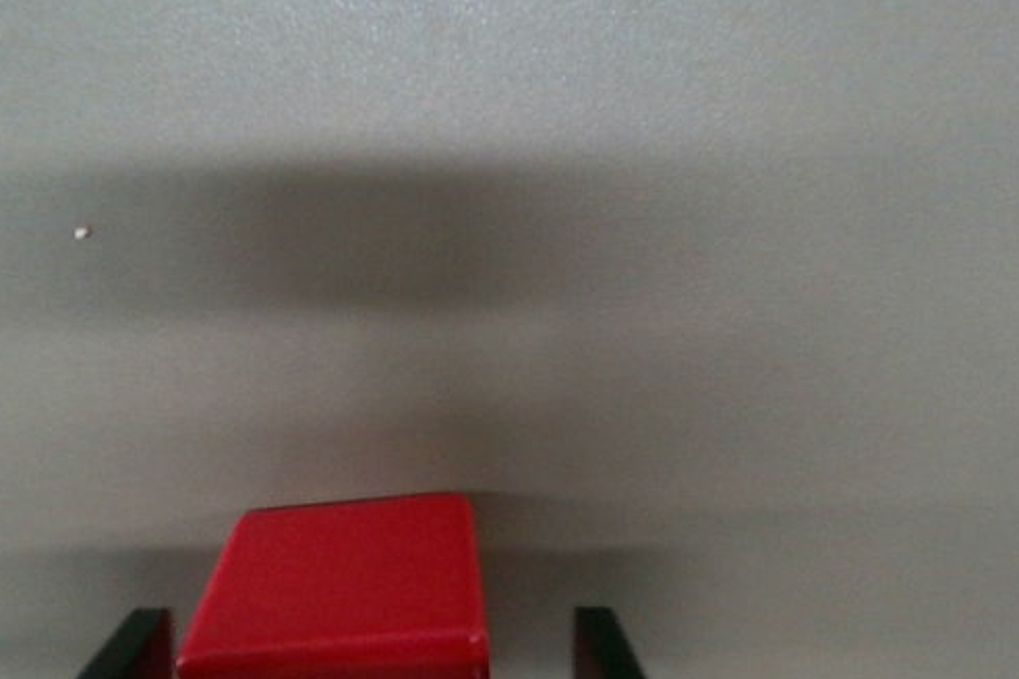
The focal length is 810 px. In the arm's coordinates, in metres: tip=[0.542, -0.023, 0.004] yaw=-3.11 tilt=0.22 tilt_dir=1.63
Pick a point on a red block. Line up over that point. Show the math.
Red block: pixel (342, 655)
Where the gripper would land: (372, 637)
Error right in the image ≈ -0.002 m
Error up in the image ≈ 0.022 m (measured in the arm's xy plane; from this camera angle, the point appears below the landing spot)
Image right, in the arm's axes = (cos(yaw), sin(yaw)) = (cos(-3.11), sin(-3.11)) = (-1.000, -0.032)
Image up, in the arm's axes = (-sin(yaw), cos(yaw)) = (0.032, -1.000)
Move = error right · image right + error up · image up = -0.002 · (-1.000, -0.032) + 0.022 · (0.032, -1.000) = (0.003, -0.022) m
Goal = tip + move = (0.542, -0.023) + (0.003, -0.022) = (0.545, -0.045) m
Length of the move = √(0.003² + (-0.022)²) = 0.022 m
Lined up before the move (within 0.02 m)? 0.022 ≥ 0.02, so no
